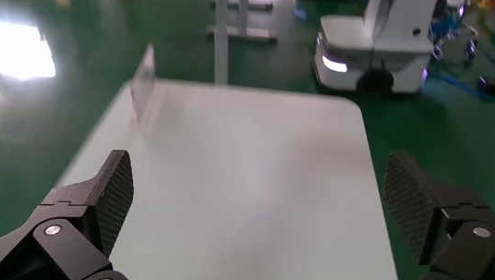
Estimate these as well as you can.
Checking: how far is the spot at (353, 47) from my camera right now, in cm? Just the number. 157.9
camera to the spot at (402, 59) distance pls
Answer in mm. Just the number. 1613
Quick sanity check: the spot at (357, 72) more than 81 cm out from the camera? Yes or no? yes
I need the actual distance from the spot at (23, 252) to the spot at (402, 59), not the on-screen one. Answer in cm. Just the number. 168.9
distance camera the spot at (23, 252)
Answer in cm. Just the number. 10.3
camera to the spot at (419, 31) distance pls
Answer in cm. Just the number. 156.9
